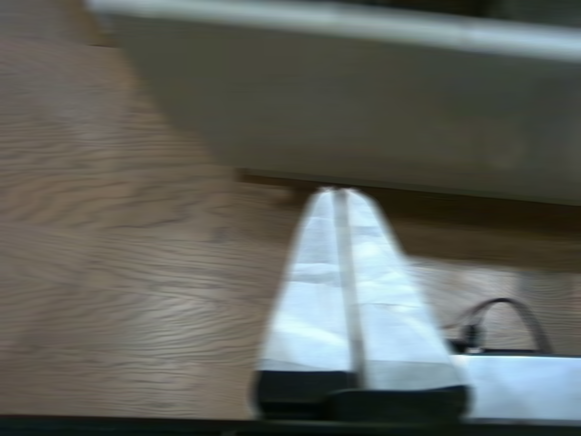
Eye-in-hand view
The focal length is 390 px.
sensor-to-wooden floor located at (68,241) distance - 94.5 centimetres.
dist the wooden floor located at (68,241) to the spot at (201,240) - 32.3 centimetres.
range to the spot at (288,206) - 93.0 centimetres.
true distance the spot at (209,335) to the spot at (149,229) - 29.0 centimetres.
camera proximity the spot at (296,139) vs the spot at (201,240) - The spot at (296,139).
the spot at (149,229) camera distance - 93.7 centimetres.
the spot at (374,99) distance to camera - 56.5 centimetres.
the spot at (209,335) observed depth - 85.2 centimetres.
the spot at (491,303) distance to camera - 83.1 centimetres.
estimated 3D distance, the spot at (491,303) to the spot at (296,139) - 55.0 centimetres.
